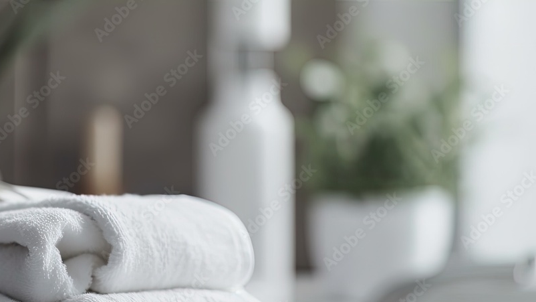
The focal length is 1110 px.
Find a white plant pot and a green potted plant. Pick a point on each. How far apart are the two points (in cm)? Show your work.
White plant pot: at (379, 240), depth: about 89.9 cm
Green potted plant: at (377, 169), depth: about 92.8 cm
Gap in the image plane: about 5.9 cm
Depth gap = 92.8 - 89.9 = 2.9 cm
Total distance = sqrt(gap in the image plane^2 + depth gap^2) = sqrt(5.9^2 + 2.9^2) = 6.6 cm
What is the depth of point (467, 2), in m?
1.131
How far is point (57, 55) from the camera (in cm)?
109.1
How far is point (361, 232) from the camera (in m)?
0.902
